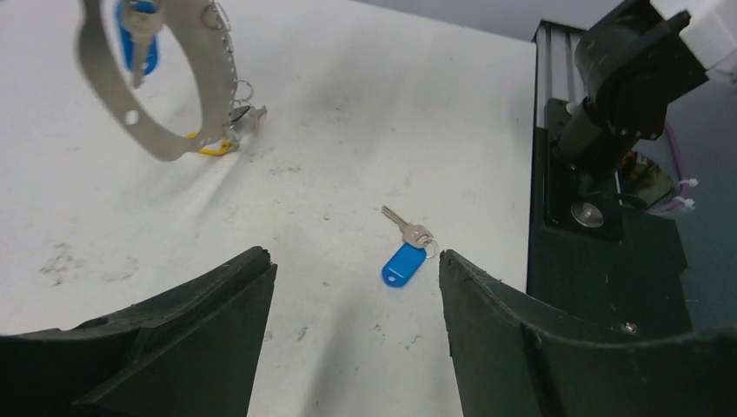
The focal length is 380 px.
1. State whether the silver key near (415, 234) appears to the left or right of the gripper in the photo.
right
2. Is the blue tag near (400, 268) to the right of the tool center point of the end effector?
Yes.
